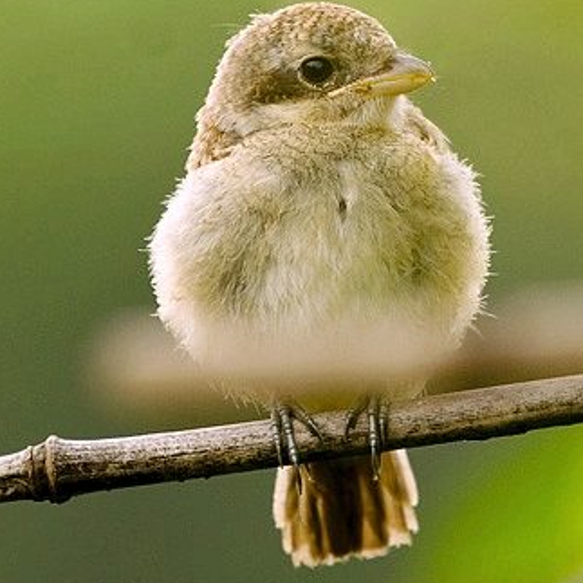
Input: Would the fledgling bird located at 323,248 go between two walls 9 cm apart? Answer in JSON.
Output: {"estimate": true}
